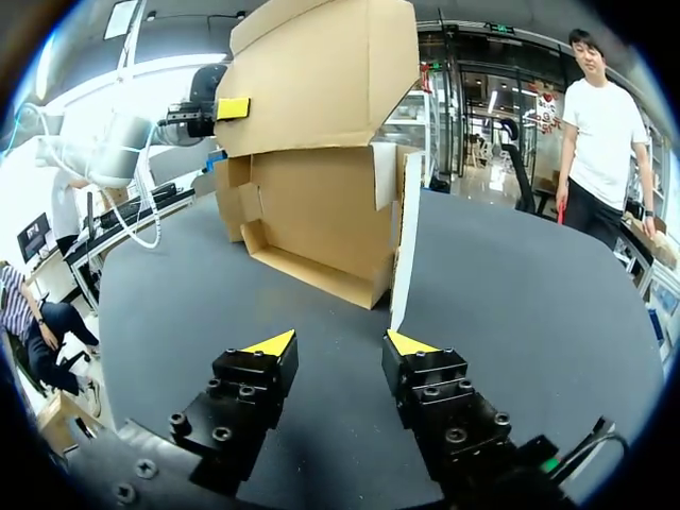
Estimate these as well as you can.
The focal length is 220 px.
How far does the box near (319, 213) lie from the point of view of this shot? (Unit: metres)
0.228 m
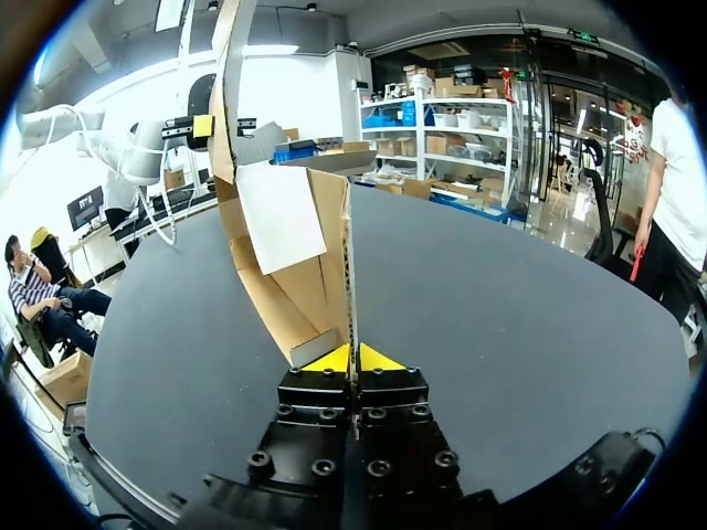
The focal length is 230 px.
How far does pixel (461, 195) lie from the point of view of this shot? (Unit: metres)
2.228 m
